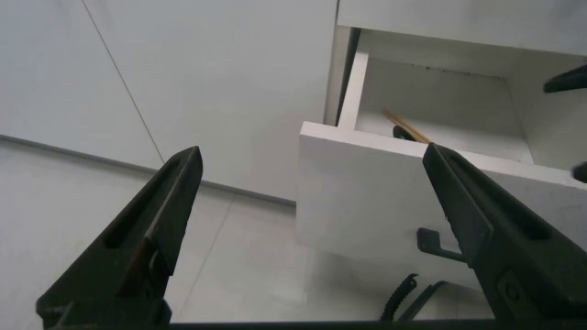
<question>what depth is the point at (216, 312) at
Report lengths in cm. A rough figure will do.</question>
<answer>I'd estimate 65 cm.</answer>
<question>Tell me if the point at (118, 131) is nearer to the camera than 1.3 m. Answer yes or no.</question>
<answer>Yes.</answer>
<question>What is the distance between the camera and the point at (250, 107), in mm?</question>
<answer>The point at (250, 107) sits about 524 mm away.</answer>
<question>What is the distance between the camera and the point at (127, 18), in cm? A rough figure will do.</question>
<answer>45 cm from the camera.</answer>
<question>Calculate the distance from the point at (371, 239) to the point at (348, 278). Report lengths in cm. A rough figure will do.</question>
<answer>About 39 cm apart.</answer>
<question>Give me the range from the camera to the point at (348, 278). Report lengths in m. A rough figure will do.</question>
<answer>The point at (348, 278) sits about 0.70 m away.</answer>
